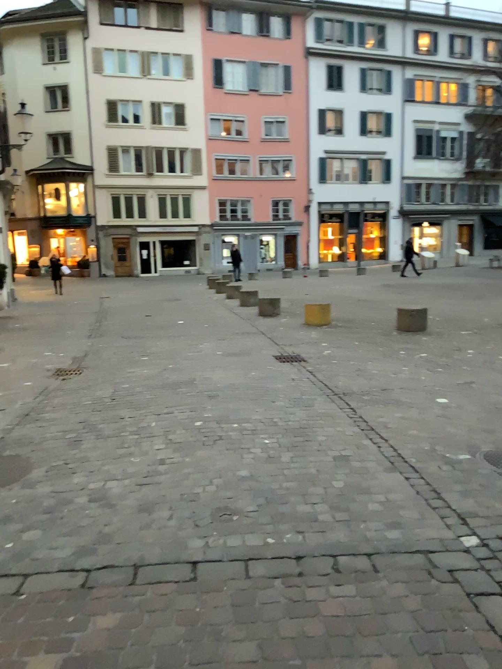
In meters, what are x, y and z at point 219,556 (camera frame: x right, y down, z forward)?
(-0.14, 1.04, 2.49)

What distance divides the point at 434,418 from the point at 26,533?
3.10 m

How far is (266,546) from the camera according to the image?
257cm

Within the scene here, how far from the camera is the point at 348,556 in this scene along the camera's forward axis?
2.46 meters

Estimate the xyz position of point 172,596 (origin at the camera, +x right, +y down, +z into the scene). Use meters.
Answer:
(-0.31, 1.08, 2.21)

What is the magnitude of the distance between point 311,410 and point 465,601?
267 cm

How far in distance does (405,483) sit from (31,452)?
2.63m

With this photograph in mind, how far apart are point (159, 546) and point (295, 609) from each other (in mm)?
783

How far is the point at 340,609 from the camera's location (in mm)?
2096

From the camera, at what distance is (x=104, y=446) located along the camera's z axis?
4027mm

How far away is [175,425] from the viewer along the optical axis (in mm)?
4438

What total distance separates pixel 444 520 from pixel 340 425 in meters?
1.59

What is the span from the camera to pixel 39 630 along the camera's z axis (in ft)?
6.67

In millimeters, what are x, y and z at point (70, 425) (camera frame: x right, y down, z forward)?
(-1491, 822, 4586)

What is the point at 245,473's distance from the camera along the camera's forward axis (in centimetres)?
344

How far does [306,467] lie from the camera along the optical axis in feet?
11.5

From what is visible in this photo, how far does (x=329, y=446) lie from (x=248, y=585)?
1731 mm

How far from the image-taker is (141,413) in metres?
4.82
